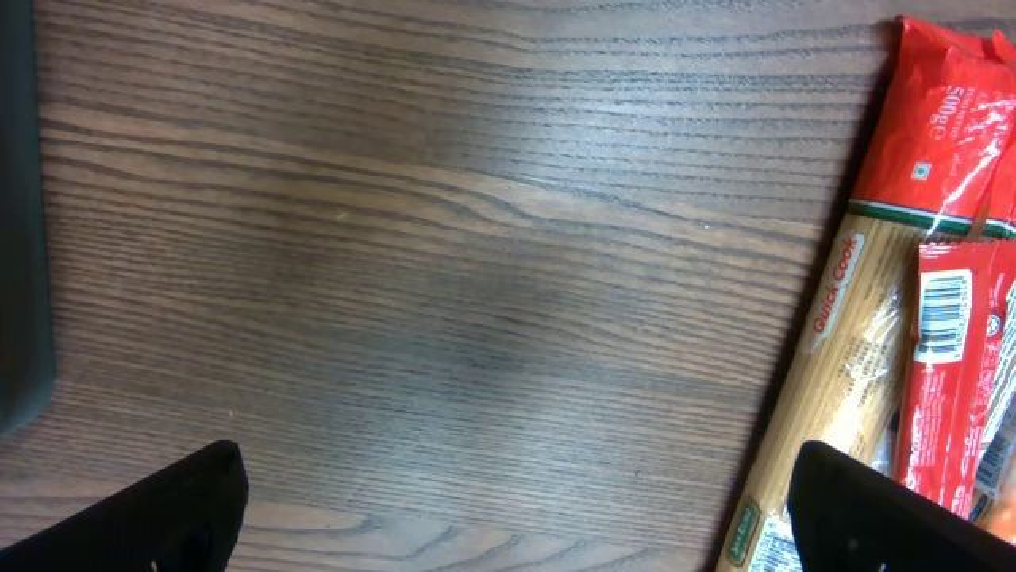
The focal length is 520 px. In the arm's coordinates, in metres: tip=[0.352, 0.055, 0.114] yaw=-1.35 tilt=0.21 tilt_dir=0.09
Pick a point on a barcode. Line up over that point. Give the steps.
Barcode: at (943, 320)
Where the gripper would land: (499, 298)
Offset right in the image ≈ 0.152 m
Offset up in the image ≈ 0.005 m, ignoring height (the point only appears below the landing spot because of the viewpoint)
Image right, in the arm's axes = (cos(yaw), sin(yaw)) = (cos(-1.35), sin(-1.35)) = (0.219, -0.976)
Image up, in the arm's axes = (-sin(yaw), cos(yaw)) = (0.976, 0.219)
Move = offset right · image right + offset up · image up = 0.152 · (0.219, -0.976) + 0.005 · (0.976, 0.219) = (0.038, -0.147) m
Goal = tip + move = (0.352, 0.055) + (0.038, -0.147) = (0.390, -0.092) m
Length of the move = √(0.038² + (-0.147)²) = 0.152 m
Lined up to begin with (within 0.02 m)? 0.152 ≥ 0.02, so no
